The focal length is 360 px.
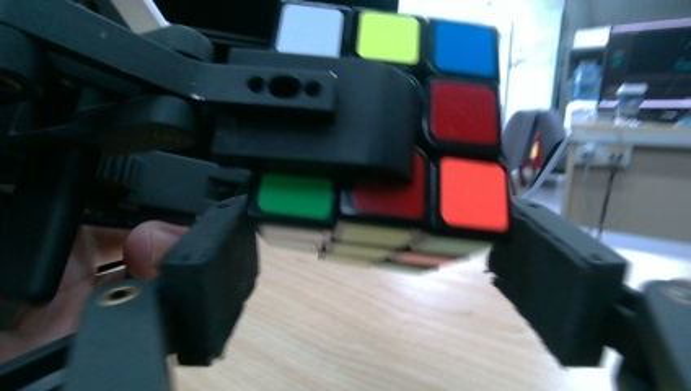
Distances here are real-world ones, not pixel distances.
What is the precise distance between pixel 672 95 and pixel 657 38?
0.235 meters

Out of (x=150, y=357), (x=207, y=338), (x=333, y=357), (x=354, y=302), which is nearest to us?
(x=150, y=357)

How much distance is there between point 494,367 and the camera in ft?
0.829

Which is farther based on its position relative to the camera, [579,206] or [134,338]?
[579,206]

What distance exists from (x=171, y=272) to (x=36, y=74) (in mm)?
48

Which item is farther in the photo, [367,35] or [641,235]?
[641,235]

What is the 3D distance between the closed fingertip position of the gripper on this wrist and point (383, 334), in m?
0.212

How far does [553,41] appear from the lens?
3517mm

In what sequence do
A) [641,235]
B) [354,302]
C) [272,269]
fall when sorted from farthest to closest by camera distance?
[641,235] > [272,269] > [354,302]

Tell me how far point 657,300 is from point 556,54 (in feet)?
13.998

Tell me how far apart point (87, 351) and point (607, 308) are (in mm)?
103

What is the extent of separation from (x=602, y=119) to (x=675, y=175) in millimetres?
339

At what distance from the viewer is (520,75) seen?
374.2 cm

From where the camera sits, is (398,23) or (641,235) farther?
(641,235)

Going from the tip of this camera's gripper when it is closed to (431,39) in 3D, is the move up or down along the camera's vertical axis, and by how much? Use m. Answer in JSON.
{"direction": "up", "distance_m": 0.037}

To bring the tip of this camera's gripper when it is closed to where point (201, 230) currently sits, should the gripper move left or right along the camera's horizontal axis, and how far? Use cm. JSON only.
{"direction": "left", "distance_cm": 4.5}

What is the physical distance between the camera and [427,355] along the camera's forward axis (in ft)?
0.872

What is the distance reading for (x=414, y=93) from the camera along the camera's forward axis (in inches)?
2.41

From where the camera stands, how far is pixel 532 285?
0.294 ft

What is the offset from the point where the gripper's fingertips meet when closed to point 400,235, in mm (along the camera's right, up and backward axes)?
(1, -1, 49)

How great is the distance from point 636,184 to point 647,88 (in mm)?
440

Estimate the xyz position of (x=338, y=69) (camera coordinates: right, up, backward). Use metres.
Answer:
(-0.001, 0.021, -0.058)

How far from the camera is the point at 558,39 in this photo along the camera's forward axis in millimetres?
3492

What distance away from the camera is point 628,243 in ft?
4.366

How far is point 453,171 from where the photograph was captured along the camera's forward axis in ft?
0.206

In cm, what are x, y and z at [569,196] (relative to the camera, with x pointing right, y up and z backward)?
(90.4, -0.5, -141.5)

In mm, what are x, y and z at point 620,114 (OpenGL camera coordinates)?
(1089, 318, -1389)
